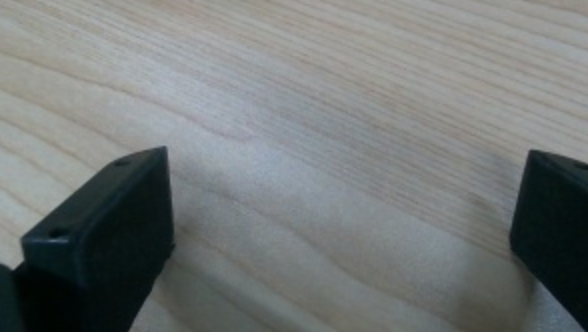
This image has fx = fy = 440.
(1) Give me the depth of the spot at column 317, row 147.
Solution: It's roughly 11.2 cm from the lens.
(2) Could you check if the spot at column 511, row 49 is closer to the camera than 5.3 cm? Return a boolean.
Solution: false
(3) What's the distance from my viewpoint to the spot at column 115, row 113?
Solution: Looks like 11.7 cm.
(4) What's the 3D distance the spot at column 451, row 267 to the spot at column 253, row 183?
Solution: That's roughly 5.0 cm.
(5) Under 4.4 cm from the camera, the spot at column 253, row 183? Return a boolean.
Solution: false
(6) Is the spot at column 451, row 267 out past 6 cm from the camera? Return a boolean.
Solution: true
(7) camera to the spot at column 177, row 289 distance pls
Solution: Somewhere near 9.6 cm.
